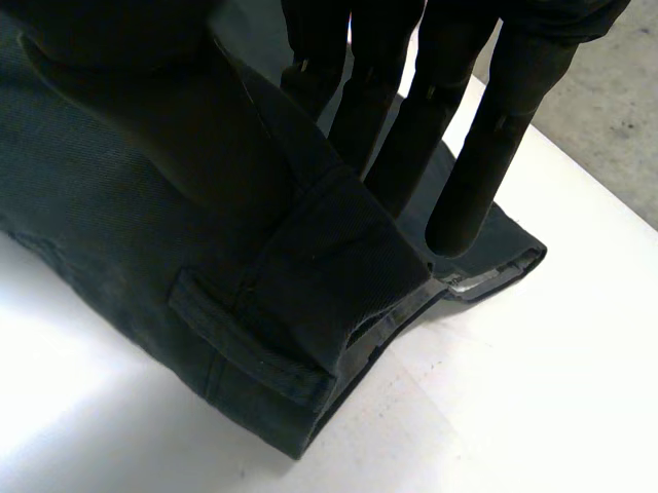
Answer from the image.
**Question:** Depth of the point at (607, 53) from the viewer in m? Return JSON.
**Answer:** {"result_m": 0.549}

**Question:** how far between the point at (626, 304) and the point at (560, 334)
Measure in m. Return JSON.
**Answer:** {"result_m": 0.120}

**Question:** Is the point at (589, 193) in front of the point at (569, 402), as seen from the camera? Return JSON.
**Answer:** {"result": false}

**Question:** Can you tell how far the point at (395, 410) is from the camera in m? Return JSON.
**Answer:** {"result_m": 0.207}

